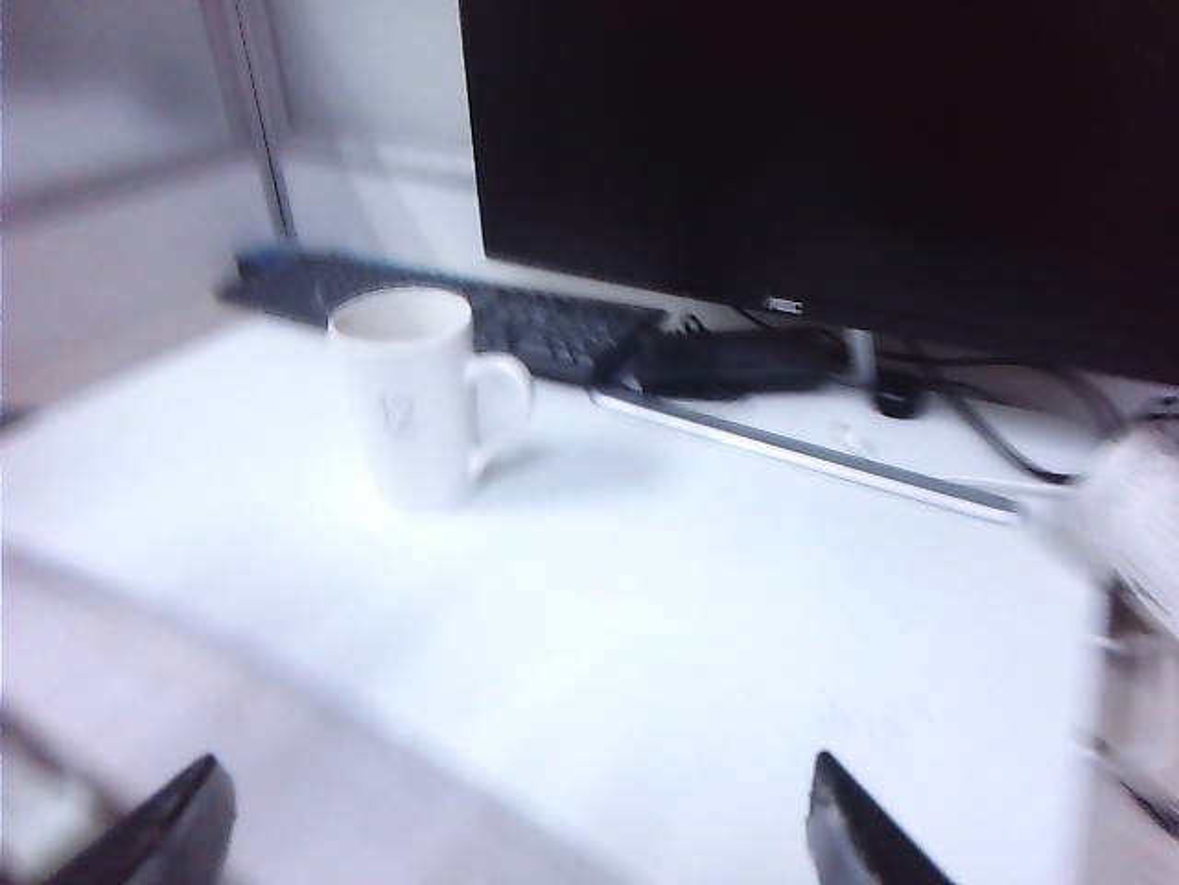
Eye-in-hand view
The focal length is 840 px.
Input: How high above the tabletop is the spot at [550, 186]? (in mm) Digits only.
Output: 153
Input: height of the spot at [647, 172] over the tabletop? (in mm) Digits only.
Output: 173
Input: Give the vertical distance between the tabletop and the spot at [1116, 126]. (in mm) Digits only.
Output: 227
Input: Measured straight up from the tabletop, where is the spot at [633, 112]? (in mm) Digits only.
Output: 212
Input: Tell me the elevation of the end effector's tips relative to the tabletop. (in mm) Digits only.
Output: 240
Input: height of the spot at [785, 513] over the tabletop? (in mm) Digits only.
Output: 0
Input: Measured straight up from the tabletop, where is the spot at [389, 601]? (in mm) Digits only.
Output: 0
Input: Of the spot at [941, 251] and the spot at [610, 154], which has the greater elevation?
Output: spot at [610, 154]
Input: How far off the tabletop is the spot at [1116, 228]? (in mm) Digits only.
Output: 175
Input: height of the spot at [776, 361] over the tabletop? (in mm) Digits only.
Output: 31
